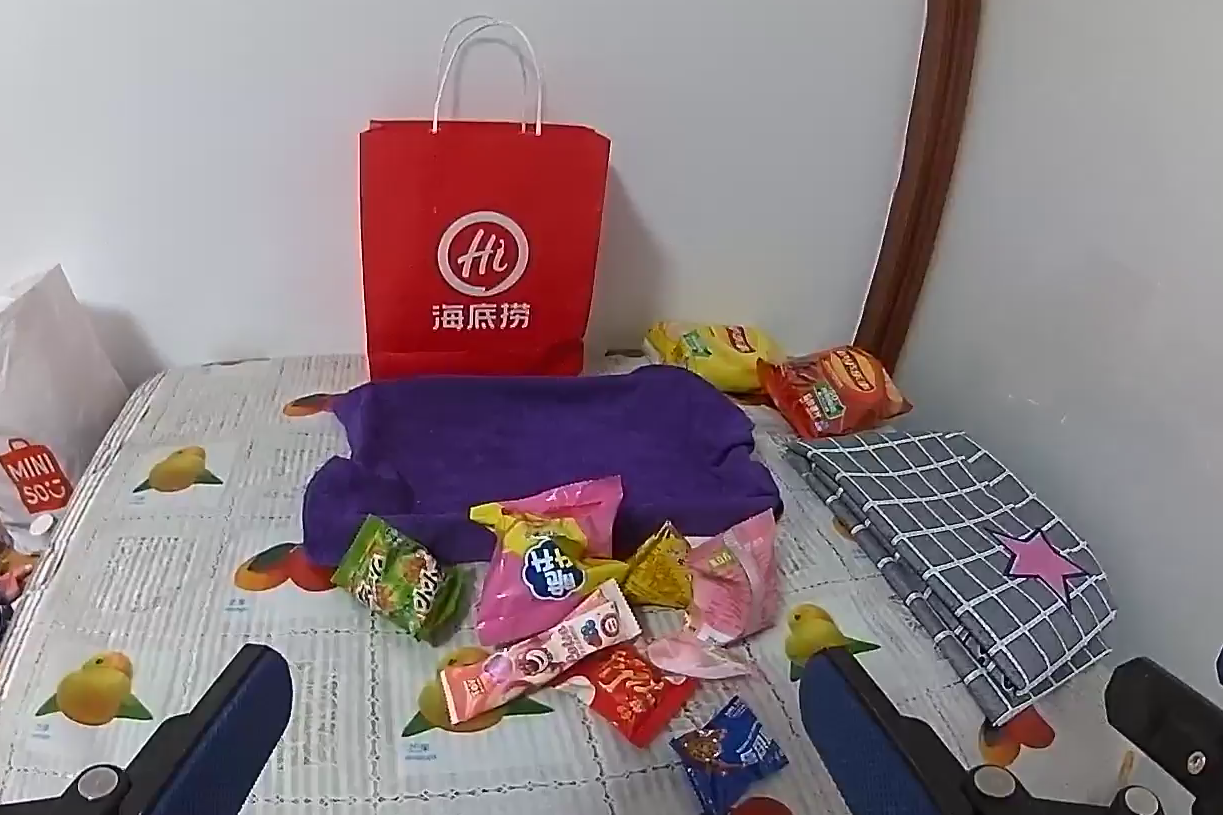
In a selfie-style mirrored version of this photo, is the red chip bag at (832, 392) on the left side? yes
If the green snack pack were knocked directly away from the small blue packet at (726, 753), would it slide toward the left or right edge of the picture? left
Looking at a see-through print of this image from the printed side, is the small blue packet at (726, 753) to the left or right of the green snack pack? right
